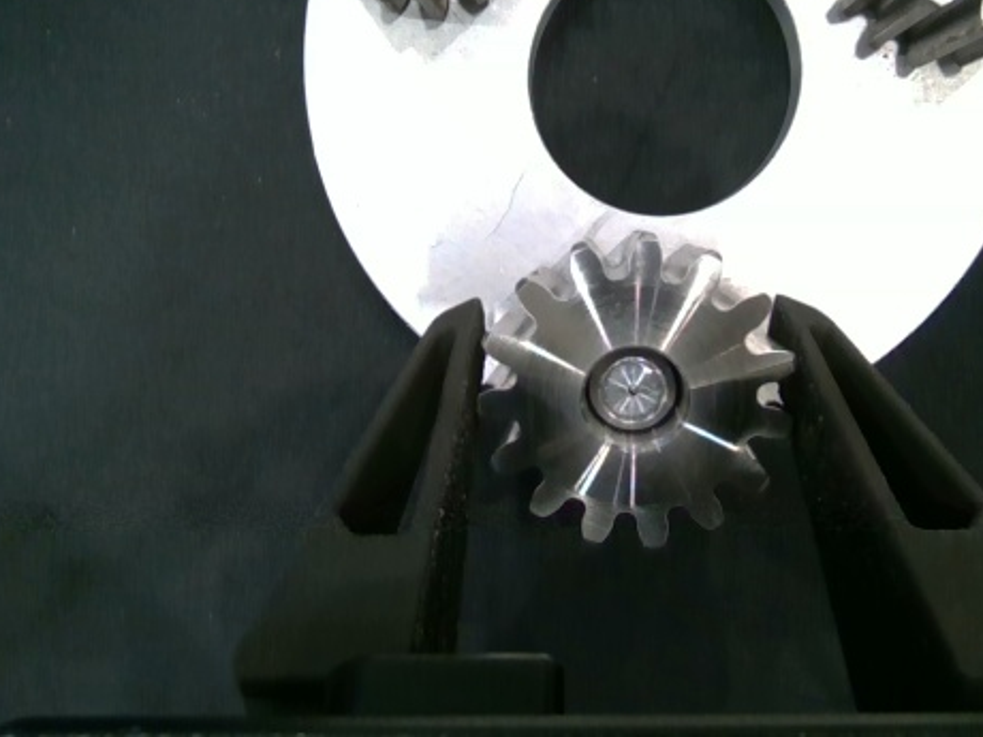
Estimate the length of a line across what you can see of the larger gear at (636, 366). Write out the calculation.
Real size ≈ 4.6 cm
Opposite edges: (609, 529), (658, 241)
Size in pixels = √((658 − 609)² + (529 − 241)²) = 292 px
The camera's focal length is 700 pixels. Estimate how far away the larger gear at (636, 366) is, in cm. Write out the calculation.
Depth = focal length × real size ÷ size in pixels = 700 × 4.6 ÷ 292 = 11.0 cm
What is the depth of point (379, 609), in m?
0.069
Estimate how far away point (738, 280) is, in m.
0.131
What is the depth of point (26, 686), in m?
0.168
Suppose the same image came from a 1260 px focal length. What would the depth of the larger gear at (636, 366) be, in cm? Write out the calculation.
Depth = focal length × real size ÷ size in pixels = 1260 × 4.6 ÷ 292 = 19.8 cm
